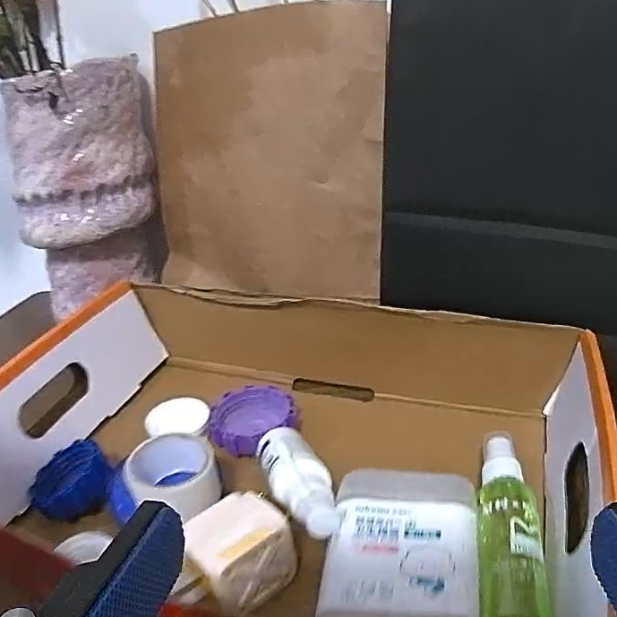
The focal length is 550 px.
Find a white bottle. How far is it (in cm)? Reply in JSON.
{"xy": [295, 473], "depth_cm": 24.4}
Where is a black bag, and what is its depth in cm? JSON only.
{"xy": [586, 137], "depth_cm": 27.8}
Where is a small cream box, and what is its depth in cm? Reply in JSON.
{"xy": [241, 549], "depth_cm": 20.7}
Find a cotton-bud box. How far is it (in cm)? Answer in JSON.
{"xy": [402, 549], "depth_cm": 20.7}
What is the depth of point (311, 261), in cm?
38.7
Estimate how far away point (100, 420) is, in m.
0.326
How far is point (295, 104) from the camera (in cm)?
34.9
